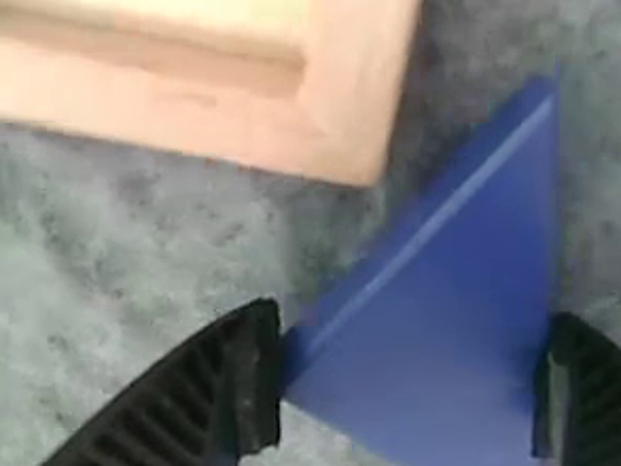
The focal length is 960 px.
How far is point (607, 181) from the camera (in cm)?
11.6
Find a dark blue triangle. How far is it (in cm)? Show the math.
Position in the image: (416, 354)
Edge pixels: (323, 297), (549, 309)
Size in pixels = √((549 - 323)² + (309 - 297)²) = 226 px
Real size ≈ 2.7 cm
Depth = focal length · real size / size in pixels = 960 · 2.7 / 226 = 11.5 cm
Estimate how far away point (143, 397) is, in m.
0.104
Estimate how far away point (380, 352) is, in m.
0.116
